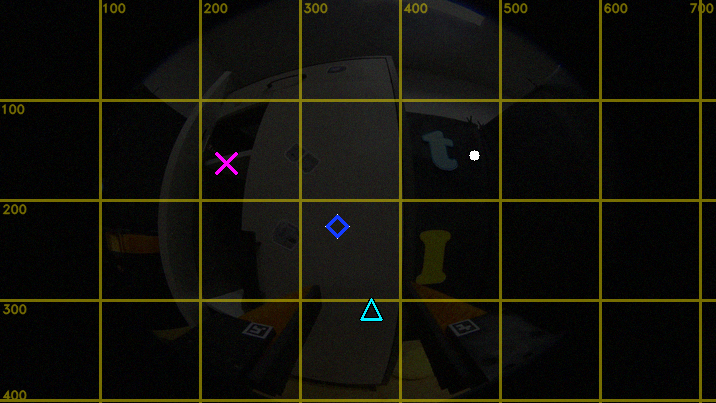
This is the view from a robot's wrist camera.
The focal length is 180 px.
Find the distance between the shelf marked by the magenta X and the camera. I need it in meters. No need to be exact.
0.37
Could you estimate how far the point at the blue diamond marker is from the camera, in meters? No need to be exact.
0.25
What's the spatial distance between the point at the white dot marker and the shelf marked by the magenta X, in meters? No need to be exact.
1.13
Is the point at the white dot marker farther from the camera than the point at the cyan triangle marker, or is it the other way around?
point at the white dot marker
